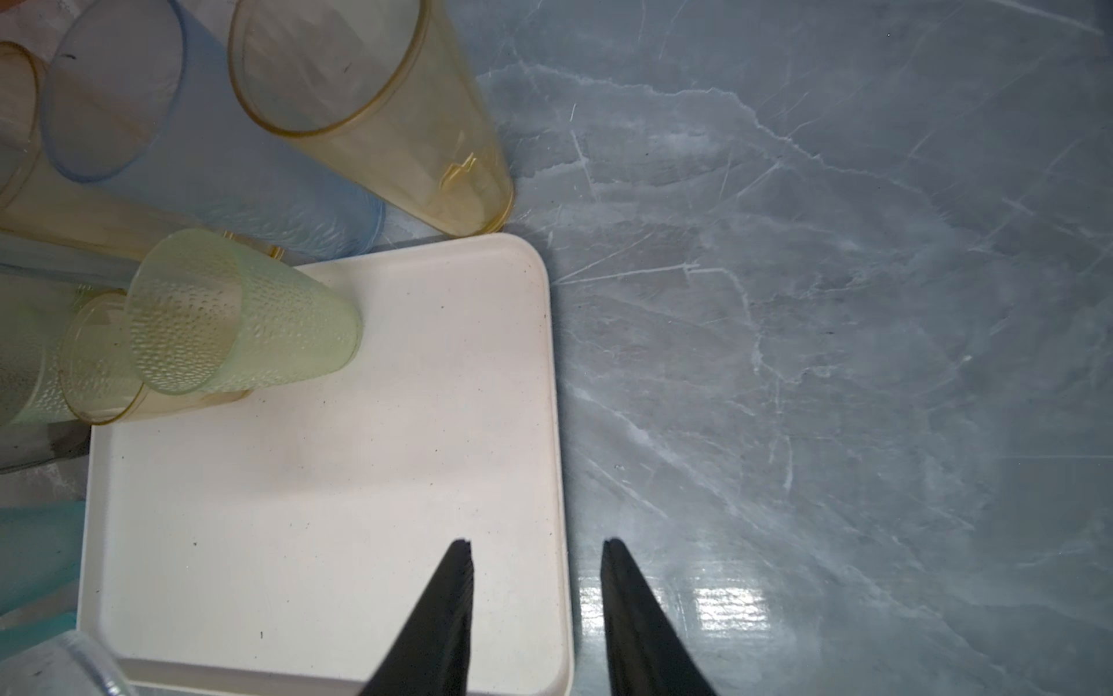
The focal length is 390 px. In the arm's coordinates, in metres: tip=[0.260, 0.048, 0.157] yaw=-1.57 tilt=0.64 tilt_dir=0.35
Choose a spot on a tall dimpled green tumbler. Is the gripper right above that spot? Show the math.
Tall dimpled green tumbler: at (291, 322)
Going straight down, the gripper lands at: (599, 459)
Offset right in the image ≈ -0.155 m
Offset up in the image ≈ 0.073 m
Image right, in the arm's axes = (cos(yaw), sin(yaw)) = (cos(-1.57), sin(-1.57)) = (0.001, -1.000)
Image up, in the arm's axes = (-sin(yaw), cos(yaw)) = (1.000, 0.001)
Move = offset right × image right + offset up × image up = -0.155 × (0.001, -1.000) + 0.073 × (1.000, 0.001) = (0.073, 0.155) m
Goal = tip + move = (0.260, 0.048) + (0.073, 0.155) = (0.333, 0.203) m
Distance to move = √(0.073² + 0.155²) = 0.171 m
Lined up (within 0.02 m)? 0.171 ≥ 0.02, so no
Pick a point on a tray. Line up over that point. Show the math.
Tray: at (280, 511)
Going straight down, the gripper lands at: (599, 459)
Offset right in the image ≈ -0.227 m
Offset up in the image ≈ -0.041 m
Image right, in the arm's axes = (cos(yaw), sin(yaw)) = (cos(-1.57), sin(-1.57)) = (0.001, -1.000)
Image up, in the arm's axes = (-sin(yaw), cos(yaw)) = (1.000, 0.001)
Move = offset right × image right + offset up × image up = -0.227 × (0.001, -1.000) + (-0.041) × (1.000, 0.001) = (-0.041, 0.227) m
Goal = tip + move = (0.260, 0.048) + (-0.041, 0.227) = (0.219, 0.275) m
Distance to move = √((-0.041)² + 0.227²) = 0.231 m
Lined up before moving (within 0.02 m)? 0.231 ≥ 0.02, so no
